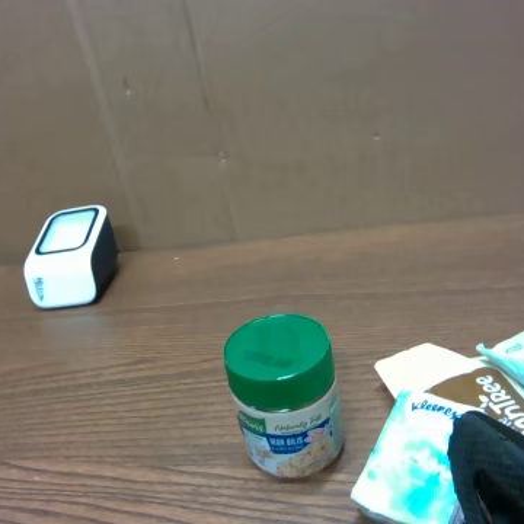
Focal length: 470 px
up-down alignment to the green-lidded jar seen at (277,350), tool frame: 3.7 inches down.
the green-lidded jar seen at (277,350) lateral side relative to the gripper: Right.
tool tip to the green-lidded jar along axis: 6.4 inches.
